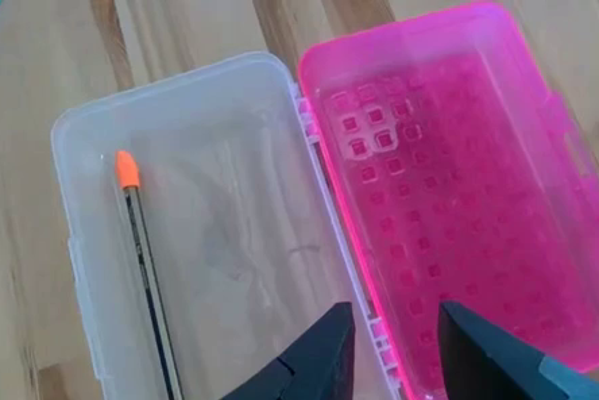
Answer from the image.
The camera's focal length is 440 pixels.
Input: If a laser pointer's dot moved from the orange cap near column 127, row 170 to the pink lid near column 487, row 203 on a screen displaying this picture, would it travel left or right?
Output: Right.
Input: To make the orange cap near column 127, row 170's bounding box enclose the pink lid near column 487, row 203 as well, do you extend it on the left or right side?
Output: Right.
